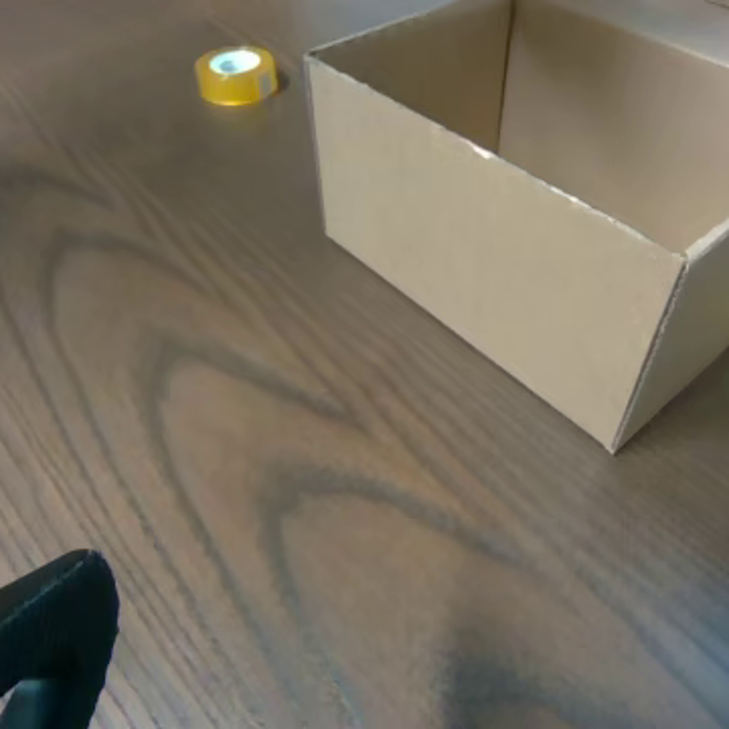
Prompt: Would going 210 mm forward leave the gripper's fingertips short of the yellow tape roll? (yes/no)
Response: Yes

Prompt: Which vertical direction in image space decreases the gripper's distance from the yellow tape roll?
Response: Up

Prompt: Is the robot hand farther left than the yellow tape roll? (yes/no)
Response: No

